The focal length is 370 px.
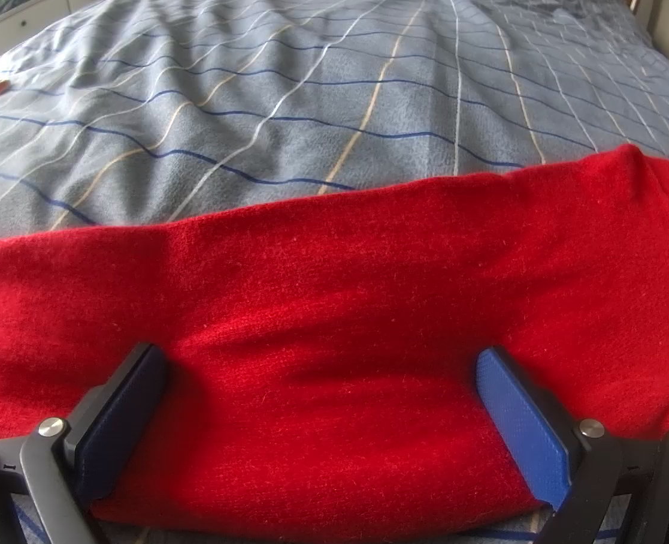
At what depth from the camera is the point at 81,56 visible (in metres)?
0.251

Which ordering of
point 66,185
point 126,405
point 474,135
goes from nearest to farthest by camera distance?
point 126,405, point 66,185, point 474,135

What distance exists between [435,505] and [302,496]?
0.103ft

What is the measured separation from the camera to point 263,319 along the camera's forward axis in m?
0.104

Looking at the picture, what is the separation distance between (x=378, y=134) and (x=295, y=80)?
0.079m

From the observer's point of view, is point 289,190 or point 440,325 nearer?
point 440,325

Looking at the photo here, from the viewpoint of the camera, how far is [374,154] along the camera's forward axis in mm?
159

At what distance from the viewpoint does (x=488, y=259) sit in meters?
0.121

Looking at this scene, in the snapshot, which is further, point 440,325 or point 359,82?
point 359,82

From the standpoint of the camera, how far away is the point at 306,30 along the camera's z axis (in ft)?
0.892

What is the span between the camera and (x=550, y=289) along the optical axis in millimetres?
117

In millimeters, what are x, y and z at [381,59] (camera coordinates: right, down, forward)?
(34, -147, 226)

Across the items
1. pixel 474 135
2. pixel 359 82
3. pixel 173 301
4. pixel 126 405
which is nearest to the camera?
pixel 126 405

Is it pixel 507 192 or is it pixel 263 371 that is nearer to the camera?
pixel 263 371

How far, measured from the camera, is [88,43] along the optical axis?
269mm

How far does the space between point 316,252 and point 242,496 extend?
0.245 feet

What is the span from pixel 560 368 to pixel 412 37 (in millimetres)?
281

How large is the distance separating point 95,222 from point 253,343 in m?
0.084

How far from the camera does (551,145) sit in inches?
7.11

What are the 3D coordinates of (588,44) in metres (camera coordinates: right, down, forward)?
(0.437, -0.369, 0.423)

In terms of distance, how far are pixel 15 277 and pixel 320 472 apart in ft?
0.398

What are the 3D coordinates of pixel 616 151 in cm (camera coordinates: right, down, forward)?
(16.6, -6.6, 16.0)

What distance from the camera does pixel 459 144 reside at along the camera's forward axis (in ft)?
0.547
